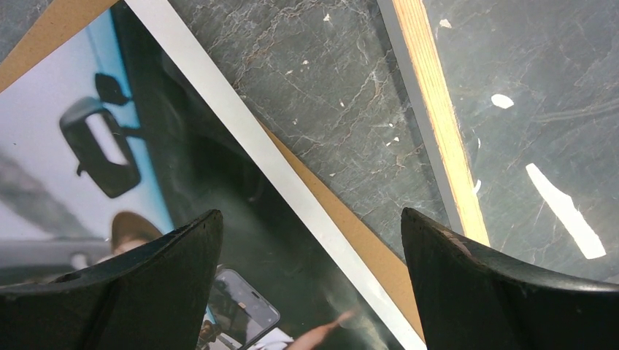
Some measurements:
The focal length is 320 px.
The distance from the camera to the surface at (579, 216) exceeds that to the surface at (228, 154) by 2.4 in.
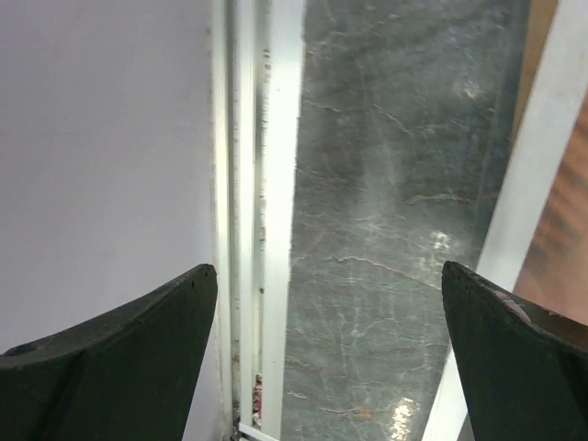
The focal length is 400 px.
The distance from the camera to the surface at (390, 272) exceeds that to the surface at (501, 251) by 1.1 in.
